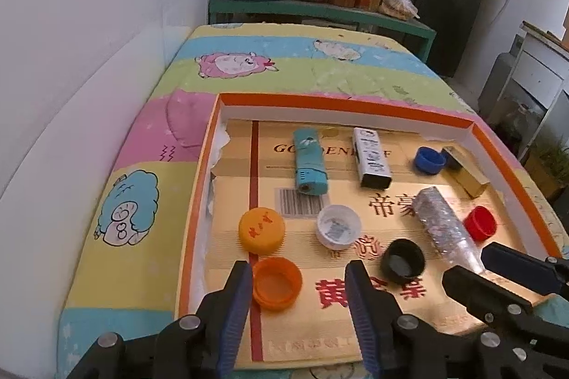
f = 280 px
Scanning the image left to right, which of the teal lighter at (x=308, y=167) or the red cap at (x=481, y=222) would the arm reach last? Answer in JSON. Answer: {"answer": "the red cap"}
In a NumPy image array indexed as img[row, col] with row 0 at the top, is the row index of the white lighter at (x=370, y=157) larger than that of the red cap at (x=481, y=222)? Answer in JSON. Answer: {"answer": "no"}
Cutting a strip off one side of this photo to lose the glittery lighter at (x=440, y=222) but keep the teal lighter at (x=308, y=167), which side should I cut, right or left? Answer in JSON. Answer: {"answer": "right"}
Panning a tight window horizontally from the upturned orange cap at (x=276, y=284) toward the white lighter at (x=370, y=157): is that a pan to the left or right? Answer in JSON. Answer: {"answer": "right"}
Which side of the yellow-orange cap at (x=261, y=229) would I tap, right or left as seen in the image, to move it farther from the blue cap at (x=430, y=159)? Answer in JSON. Answer: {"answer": "right"}
Would a robot that believes the gold lighter at (x=465, y=173) is further right than the white cap at (x=338, y=231) in this view be mistaken? Answer in JSON. Answer: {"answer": "no"}
